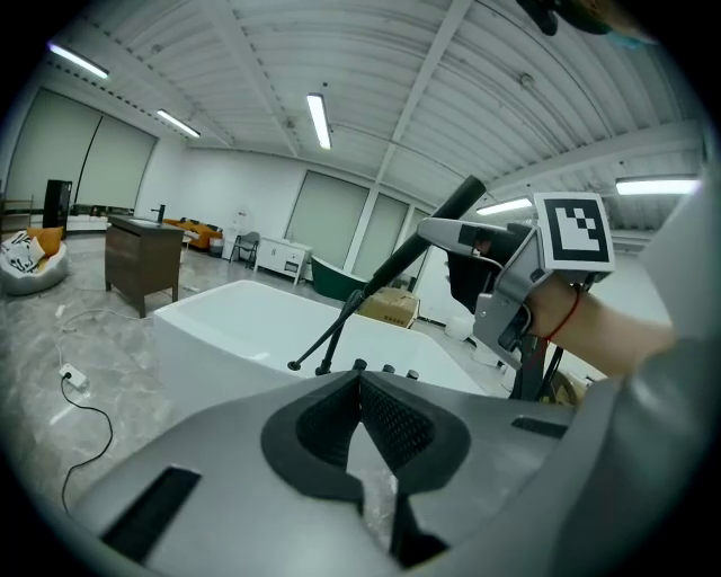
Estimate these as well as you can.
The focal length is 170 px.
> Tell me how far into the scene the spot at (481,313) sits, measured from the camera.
It's 0.15 m away.
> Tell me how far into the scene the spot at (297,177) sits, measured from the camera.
It's 3.40 m away.
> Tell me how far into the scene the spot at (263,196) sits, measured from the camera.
It's 3.42 m away.
